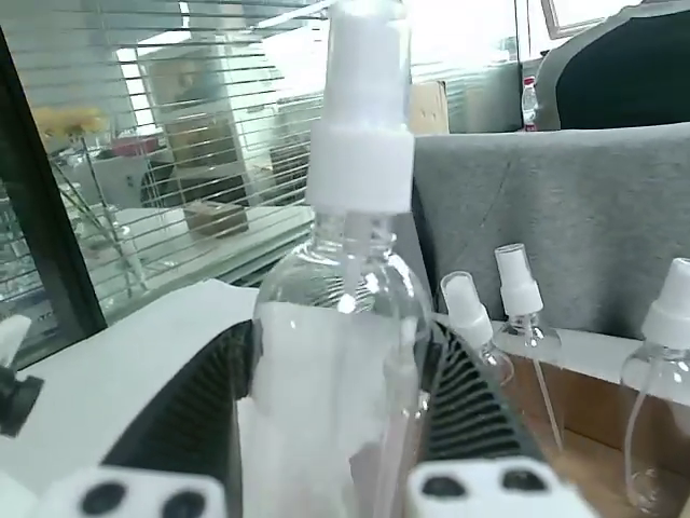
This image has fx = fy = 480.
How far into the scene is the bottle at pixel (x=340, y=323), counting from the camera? Looks like 0.116 metres.
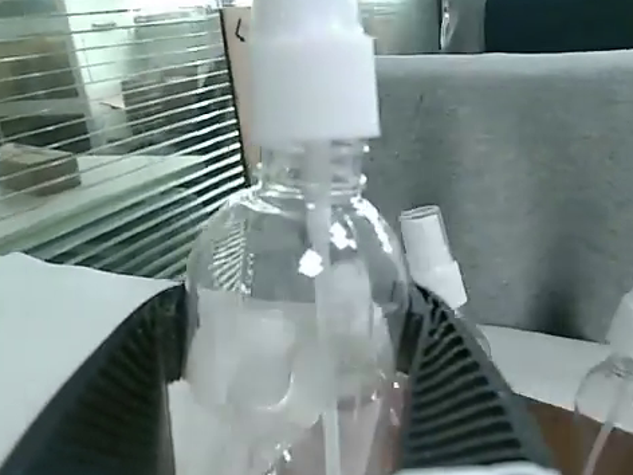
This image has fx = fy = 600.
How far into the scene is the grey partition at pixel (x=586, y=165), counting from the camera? Looks like 0.356 metres.
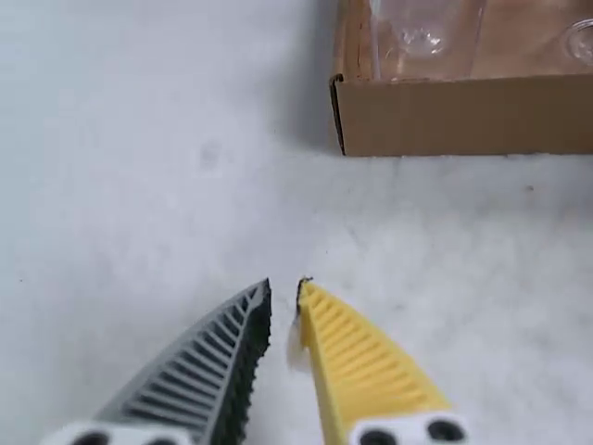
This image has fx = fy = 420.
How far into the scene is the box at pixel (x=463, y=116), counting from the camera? Looks like 0.170 metres.
